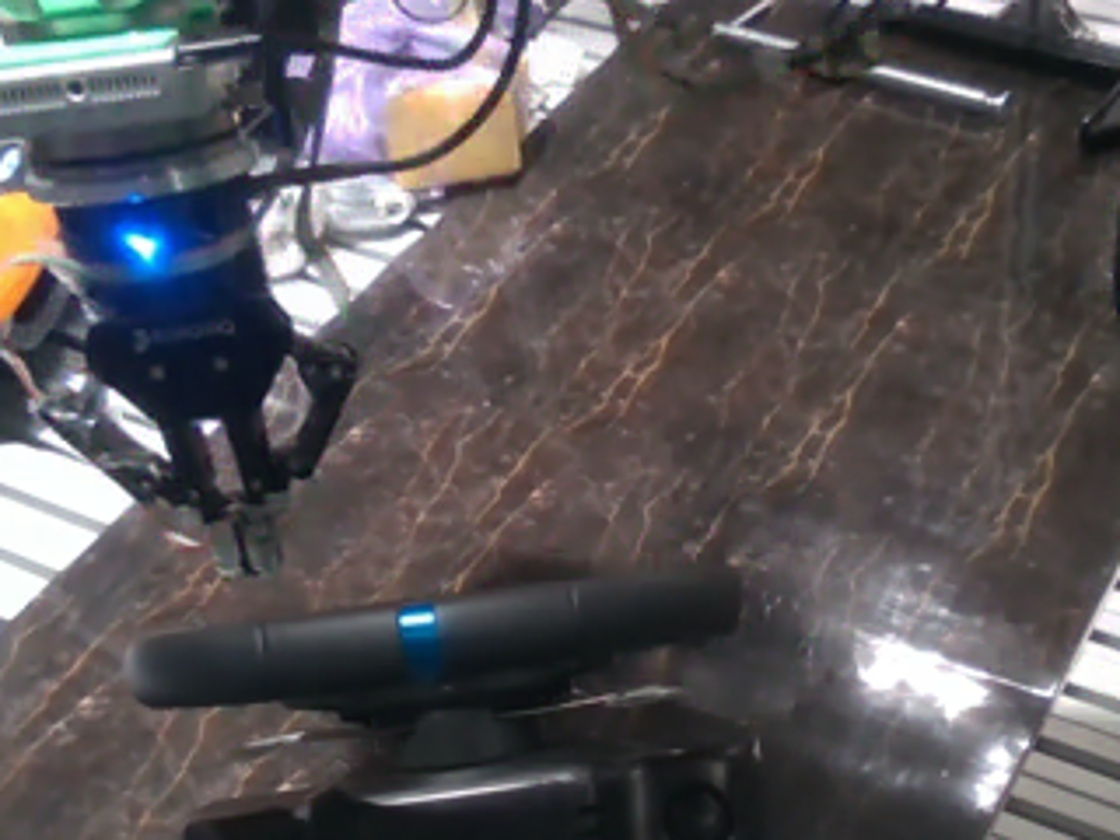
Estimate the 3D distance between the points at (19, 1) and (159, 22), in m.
0.049
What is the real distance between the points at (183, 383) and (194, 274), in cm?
5.8
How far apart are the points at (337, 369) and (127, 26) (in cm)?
15.5
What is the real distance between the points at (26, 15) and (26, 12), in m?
0.002
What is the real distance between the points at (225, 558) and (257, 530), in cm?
2.0
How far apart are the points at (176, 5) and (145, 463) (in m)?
0.204
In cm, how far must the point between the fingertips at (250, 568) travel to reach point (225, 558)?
1.7
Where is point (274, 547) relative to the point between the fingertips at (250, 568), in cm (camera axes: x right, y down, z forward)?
1.4, -0.9, -1.0
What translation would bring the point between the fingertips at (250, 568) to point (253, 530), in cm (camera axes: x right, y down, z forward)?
0.8, -1.7, -1.9
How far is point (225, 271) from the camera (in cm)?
65.1
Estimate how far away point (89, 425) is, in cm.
68.3
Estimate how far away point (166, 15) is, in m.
0.614
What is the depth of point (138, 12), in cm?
59.8
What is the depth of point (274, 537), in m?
0.724
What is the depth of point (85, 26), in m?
0.601
